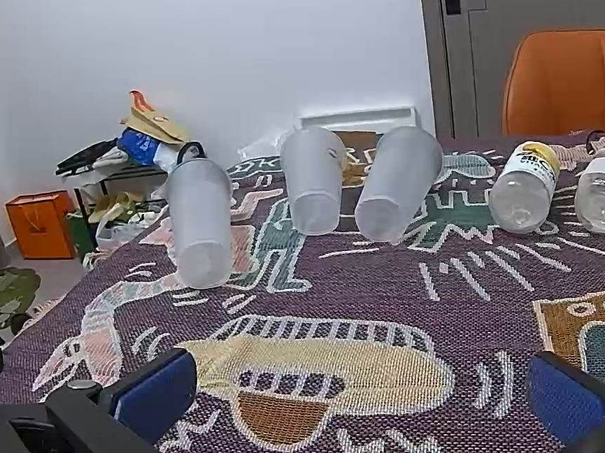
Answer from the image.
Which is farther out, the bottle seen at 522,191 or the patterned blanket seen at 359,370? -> The bottle is further away.
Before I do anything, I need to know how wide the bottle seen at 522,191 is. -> Something like 5.6 centimeters.
